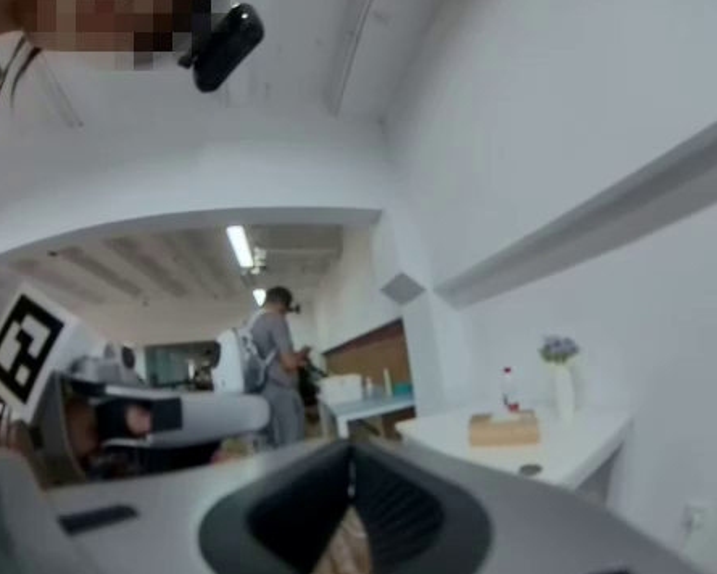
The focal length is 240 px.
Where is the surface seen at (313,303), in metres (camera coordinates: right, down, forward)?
(-1.242, 0.454, 6.578)

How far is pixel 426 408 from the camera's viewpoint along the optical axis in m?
1.511

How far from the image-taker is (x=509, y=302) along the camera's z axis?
1.125 metres

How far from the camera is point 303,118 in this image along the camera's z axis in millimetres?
1897

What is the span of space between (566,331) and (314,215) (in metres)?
1.619

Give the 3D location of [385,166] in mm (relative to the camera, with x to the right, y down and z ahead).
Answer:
(225, -982, 1913)

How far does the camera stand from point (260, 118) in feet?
5.823

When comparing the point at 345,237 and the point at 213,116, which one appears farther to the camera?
the point at 345,237

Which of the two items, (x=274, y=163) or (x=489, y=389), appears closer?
(x=489, y=389)

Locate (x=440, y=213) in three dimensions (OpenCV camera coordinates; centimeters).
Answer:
(49.2, -44.8, 142.3)

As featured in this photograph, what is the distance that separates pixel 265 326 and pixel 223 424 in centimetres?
146.4

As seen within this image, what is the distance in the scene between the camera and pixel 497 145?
97.0 centimetres

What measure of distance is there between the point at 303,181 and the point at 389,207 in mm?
624

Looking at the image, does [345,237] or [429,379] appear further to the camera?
[345,237]

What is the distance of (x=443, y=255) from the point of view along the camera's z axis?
4.621 feet

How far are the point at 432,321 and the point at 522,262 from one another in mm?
635

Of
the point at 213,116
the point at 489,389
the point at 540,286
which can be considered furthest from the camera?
the point at 213,116

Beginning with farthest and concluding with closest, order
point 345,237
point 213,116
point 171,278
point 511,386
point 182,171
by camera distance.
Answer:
point 171,278 → point 345,237 → point 213,116 → point 182,171 → point 511,386

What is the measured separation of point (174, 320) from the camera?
5.198 m

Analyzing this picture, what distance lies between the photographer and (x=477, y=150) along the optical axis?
108.7cm

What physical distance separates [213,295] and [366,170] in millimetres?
5645

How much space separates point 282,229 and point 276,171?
2134 millimetres

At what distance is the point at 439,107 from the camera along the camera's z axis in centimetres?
132.5
